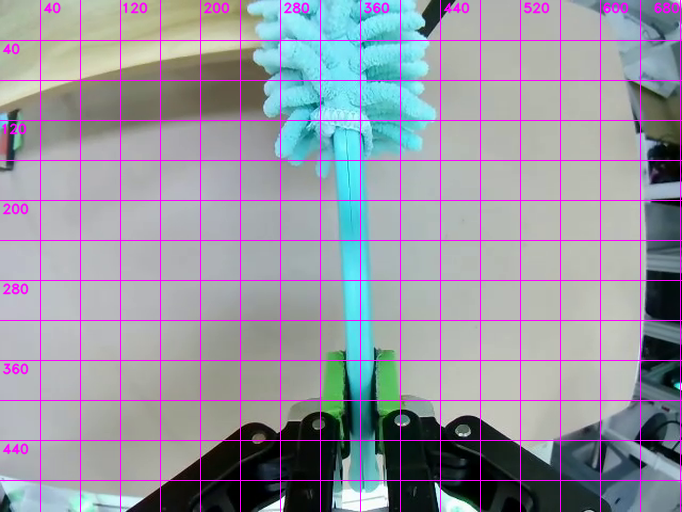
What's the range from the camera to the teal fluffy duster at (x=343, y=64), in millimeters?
124
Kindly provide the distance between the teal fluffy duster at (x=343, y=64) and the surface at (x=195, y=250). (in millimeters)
271
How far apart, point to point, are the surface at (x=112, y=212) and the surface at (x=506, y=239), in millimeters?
410
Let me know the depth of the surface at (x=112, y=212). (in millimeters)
331
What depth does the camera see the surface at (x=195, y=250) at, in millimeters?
348
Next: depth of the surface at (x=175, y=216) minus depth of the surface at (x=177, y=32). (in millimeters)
161
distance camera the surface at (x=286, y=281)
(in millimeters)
363
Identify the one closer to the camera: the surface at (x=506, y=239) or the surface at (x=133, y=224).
surface at (x=133, y=224)
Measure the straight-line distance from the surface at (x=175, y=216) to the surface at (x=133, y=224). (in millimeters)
45
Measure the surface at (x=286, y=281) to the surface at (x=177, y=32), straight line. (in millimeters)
240
